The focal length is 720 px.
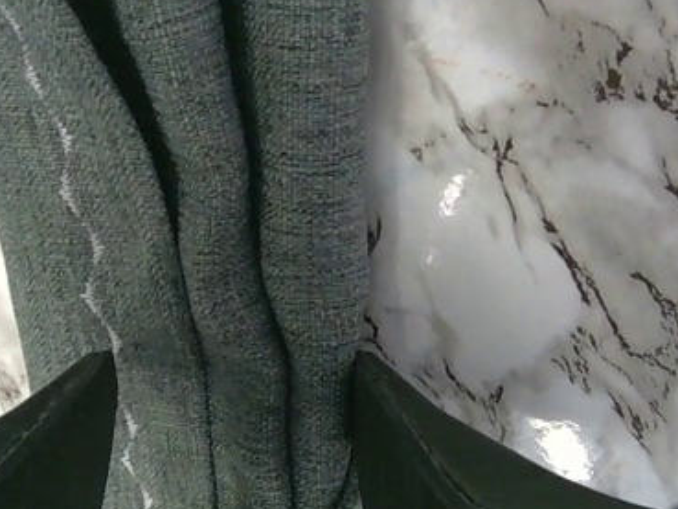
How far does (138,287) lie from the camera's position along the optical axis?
5.40 inches

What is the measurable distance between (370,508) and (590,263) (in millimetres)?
57

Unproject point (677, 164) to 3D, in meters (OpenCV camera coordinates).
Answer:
(0.052, -0.014, 0.117)

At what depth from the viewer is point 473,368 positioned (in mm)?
143

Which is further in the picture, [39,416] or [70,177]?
[70,177]

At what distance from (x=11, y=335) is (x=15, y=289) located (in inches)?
1.95

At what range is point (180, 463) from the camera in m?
0.153

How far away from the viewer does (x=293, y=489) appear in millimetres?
152

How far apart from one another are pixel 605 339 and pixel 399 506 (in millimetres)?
54

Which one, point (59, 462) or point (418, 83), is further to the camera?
point (418, 83)

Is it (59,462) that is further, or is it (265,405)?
(265,405)

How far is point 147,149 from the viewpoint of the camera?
0.413 feet

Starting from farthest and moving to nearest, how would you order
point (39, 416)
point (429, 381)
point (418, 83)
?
point (429, 381), point (418, 83), point (39, 416)

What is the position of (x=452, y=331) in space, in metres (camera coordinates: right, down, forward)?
(0.022, 0.015, 0.142)

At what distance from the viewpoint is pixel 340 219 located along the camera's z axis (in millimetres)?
129

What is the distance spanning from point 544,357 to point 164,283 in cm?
7.2

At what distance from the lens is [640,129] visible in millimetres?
117

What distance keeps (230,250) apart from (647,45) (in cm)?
7.4

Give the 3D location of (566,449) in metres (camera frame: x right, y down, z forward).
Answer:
(0.043, 0.037, 0.142)

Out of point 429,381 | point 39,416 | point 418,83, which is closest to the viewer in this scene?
point 39,416

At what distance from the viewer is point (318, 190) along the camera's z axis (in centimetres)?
12.6

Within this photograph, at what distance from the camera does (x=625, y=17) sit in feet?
0.367

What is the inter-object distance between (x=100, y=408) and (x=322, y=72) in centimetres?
7.2
